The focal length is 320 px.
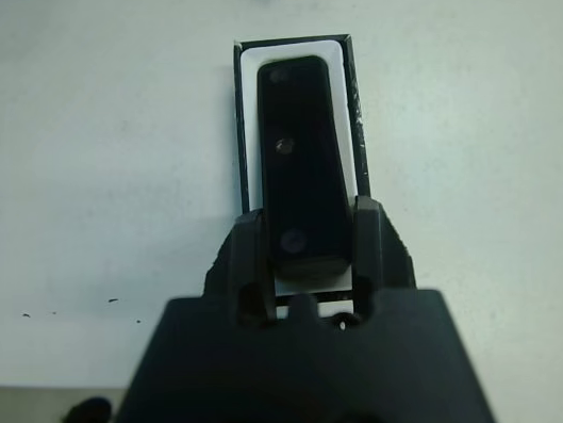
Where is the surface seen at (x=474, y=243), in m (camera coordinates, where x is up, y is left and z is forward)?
(-0.014, -0.083, 0.128)

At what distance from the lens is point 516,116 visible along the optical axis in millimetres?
137

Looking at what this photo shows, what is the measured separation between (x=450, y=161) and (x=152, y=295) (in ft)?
0.46

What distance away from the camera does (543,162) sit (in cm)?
13.2

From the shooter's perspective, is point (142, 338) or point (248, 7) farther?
point (248, 7)

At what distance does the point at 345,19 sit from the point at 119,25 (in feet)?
0.35

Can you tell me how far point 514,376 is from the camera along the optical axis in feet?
0.39

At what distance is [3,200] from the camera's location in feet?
0.48

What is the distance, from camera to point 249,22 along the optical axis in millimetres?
154

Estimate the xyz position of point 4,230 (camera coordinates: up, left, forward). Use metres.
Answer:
(-0.008, 0.117, 0.143)

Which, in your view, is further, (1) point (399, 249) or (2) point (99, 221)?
(2) point (99, 221)

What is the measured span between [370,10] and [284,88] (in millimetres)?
74

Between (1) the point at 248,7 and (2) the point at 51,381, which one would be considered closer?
(2) the point at 51,381

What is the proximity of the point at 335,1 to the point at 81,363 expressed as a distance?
19.4 cm

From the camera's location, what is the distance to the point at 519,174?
13.2 cm

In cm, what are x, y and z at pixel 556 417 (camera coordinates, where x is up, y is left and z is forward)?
(-8.3, -11.1, 11.3)

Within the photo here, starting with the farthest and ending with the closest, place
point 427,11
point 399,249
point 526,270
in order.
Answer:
1. point 427,11
2. point 526,270
3. point 399,249

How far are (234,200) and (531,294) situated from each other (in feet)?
0.43

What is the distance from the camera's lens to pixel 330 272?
0.346 ft

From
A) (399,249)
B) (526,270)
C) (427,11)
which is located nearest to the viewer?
(399,249)

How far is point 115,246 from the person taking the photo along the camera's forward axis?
13.9 centimetres

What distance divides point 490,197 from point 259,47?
4.54 inches

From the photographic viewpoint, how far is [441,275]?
0.417ft
